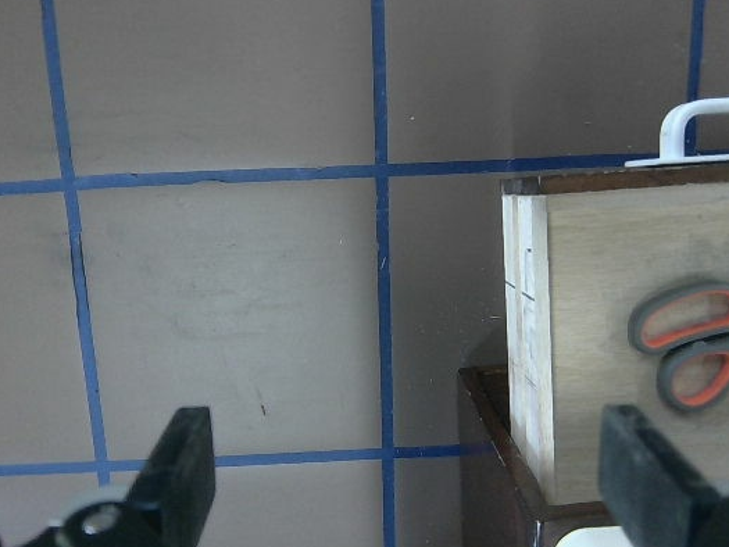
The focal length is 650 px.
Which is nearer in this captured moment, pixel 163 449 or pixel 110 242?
pixel 163 449

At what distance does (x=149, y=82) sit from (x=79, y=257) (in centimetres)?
14.6

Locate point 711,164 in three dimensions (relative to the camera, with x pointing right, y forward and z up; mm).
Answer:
(173, 323, 54)

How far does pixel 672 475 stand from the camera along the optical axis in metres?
0.111

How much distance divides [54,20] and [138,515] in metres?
0.464

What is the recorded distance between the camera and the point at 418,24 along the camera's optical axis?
47.6cm

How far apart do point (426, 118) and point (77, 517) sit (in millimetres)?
431

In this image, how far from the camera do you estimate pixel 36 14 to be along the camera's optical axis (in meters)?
0.464

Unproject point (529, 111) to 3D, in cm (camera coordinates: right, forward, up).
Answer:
(12.6, 49.2, 12.3)

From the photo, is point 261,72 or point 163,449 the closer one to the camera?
point 163,449

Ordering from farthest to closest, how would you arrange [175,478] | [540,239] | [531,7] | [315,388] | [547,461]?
1. [315,388]
2. [531,7]
3. [547,461]
4. [540,239]
5. [175,478]

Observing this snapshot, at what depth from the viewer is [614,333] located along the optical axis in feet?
1.324

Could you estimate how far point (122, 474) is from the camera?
54.4cm

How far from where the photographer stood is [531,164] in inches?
19.74

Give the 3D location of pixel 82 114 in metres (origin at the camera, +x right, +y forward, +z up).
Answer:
(-0.211, 0.480, 0.119)

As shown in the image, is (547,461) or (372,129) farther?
(372,129)

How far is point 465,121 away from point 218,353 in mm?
267

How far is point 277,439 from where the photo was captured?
542mm

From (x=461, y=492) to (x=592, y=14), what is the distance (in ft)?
1.294

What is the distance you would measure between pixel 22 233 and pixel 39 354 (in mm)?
98

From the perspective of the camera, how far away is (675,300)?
0.395m

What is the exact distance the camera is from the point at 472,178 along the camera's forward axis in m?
0.502

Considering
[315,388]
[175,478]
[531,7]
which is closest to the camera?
[175,478]
